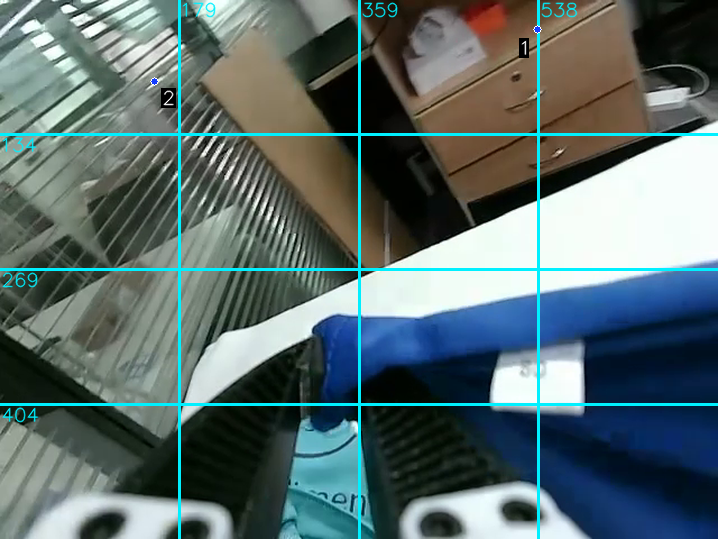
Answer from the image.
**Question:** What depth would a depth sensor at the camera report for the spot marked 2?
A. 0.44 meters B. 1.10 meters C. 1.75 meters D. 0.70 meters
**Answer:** B

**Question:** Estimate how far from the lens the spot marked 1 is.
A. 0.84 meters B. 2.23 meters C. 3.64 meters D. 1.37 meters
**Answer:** D

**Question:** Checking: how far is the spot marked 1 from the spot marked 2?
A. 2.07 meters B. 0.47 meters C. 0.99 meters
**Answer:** C

